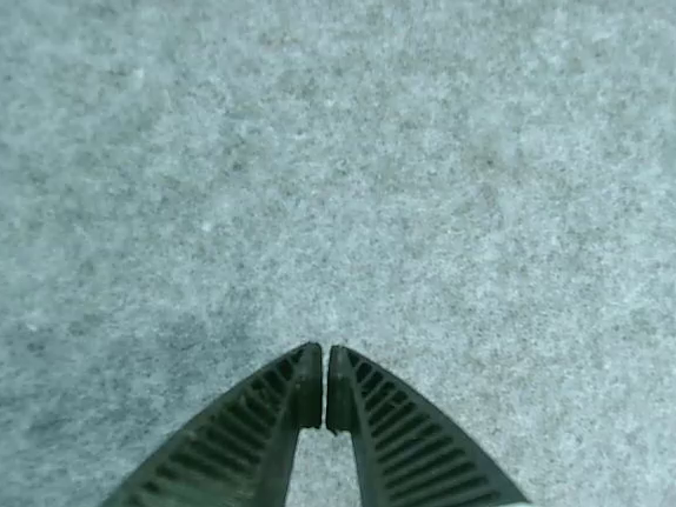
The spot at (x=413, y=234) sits 175mm from the camera.
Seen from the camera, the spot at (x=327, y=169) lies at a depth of 177mm.
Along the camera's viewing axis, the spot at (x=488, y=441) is 162mm out.
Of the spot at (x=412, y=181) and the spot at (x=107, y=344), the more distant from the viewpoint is the spot at (x=412, y=181).
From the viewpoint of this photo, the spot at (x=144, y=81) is 176mm away.
